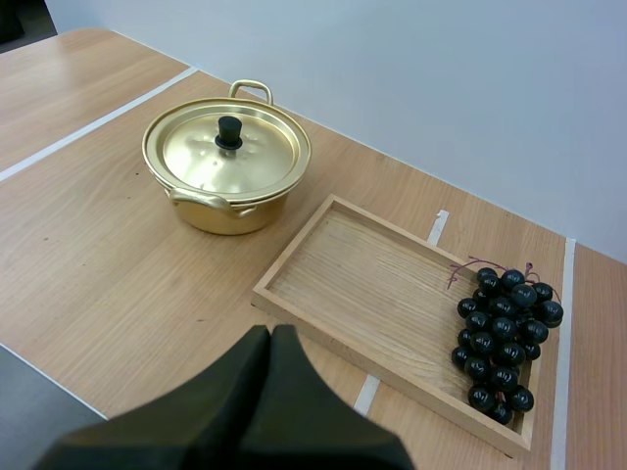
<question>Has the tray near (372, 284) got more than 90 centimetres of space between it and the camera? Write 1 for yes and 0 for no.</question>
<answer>0</answer>
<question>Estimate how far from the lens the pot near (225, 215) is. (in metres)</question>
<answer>0.354 metres</answer>
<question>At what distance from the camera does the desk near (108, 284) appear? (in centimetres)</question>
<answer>35.2 centimetres</answer>
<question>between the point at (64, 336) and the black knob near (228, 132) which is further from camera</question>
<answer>the black knob near (228, 132)</answer>
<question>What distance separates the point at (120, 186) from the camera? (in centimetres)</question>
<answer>43.0 centimetres</answer>
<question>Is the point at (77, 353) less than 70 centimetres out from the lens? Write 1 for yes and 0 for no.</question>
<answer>1</answer>
